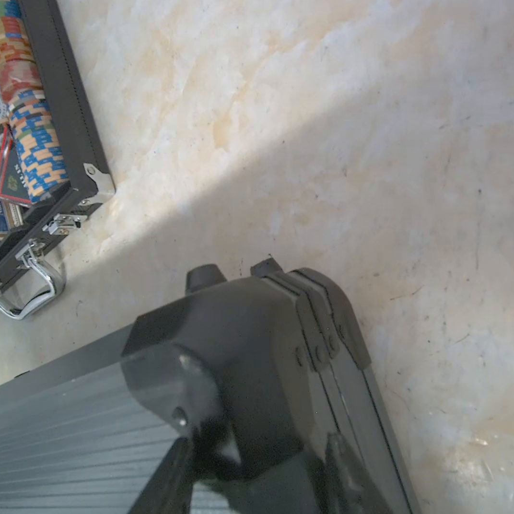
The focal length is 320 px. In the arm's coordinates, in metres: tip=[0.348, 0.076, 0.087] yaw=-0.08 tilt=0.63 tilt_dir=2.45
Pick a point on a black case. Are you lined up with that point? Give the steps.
Black case: pixel (32, 117)
Spot straight below the gripper: (266, 434)
Error right in the image ~ -0.221 m
Error up in the image ~ 0.122 m
Image right, in the arm's axes = (cos(yaw), sin(yaw)) = (cos(-0.08), sin(-0.08)) = (0.997, -0.080)
Image up, in the arm's axes = (-sin(yaw), cos(yaw)) = (0.080, 0.997)
Move = error right * image right + error up * image up = -0.221 * (0.997, -0.080) + 0.122 * (0.080, 0.997) = (-0.211, 0.139) m
Target = tip + move = (0.348, 0.076) + (-0.211, 0.139) = (0.137, 0.215) m
Length of the move = sqrt((-0.211)**2 + 0.139**2) = 0.253 m
Lined up (within 0.02 m)? 0.253 >= 0.02, so no
